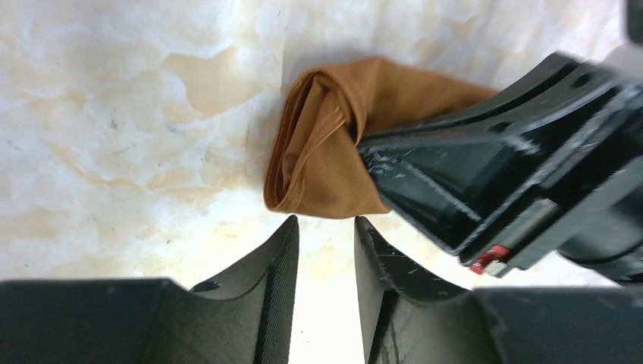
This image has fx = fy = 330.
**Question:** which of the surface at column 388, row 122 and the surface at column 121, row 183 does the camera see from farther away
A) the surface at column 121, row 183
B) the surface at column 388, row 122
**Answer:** B

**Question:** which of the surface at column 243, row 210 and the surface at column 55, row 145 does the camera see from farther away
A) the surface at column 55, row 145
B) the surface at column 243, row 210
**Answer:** B

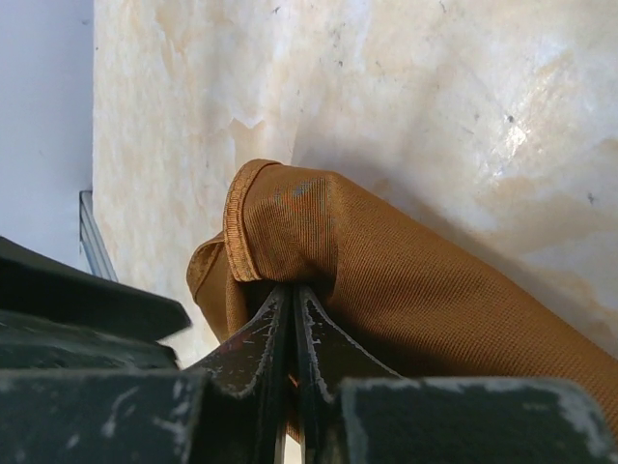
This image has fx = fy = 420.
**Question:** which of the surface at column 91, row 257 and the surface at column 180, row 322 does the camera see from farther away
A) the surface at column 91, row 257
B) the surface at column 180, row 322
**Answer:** A

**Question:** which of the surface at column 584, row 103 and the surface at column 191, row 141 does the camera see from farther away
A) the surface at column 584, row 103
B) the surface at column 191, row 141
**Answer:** B

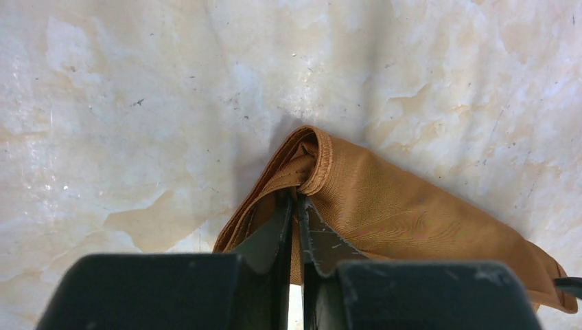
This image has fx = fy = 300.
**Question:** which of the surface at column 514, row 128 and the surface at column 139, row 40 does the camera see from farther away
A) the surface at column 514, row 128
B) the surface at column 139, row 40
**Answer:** A

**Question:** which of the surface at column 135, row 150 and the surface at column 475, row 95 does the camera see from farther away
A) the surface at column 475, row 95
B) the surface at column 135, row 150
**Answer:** A

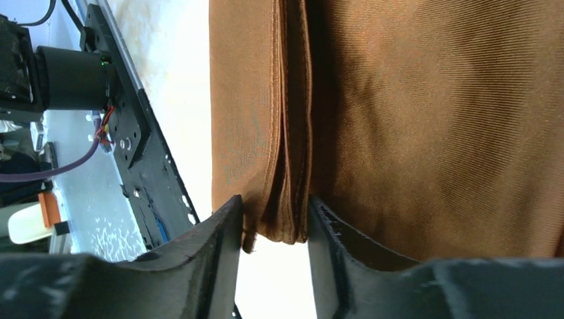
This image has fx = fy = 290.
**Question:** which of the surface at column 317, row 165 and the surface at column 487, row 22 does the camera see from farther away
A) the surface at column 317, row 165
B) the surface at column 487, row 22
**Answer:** A

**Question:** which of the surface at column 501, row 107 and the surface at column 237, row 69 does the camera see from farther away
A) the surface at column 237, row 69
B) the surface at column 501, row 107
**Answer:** A

